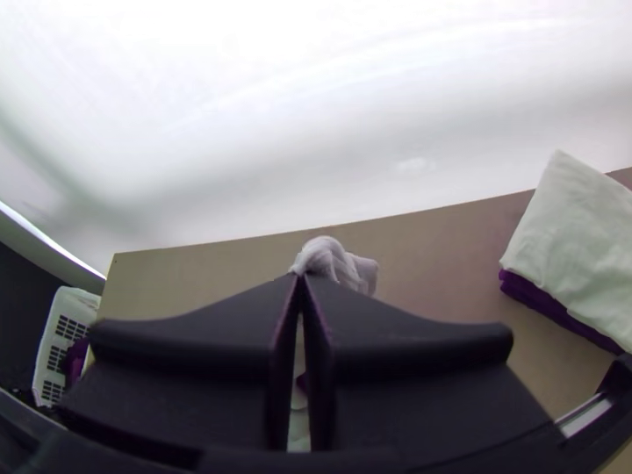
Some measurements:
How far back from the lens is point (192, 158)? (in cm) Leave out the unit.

43.7

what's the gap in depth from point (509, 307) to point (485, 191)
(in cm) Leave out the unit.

15.3

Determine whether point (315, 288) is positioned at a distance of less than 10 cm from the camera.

Yes.

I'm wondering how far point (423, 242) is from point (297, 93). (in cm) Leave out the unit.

26.2

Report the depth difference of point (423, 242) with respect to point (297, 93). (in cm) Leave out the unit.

7.3

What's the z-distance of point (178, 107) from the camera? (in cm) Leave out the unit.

34.7

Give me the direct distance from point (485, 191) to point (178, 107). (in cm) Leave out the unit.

51.2

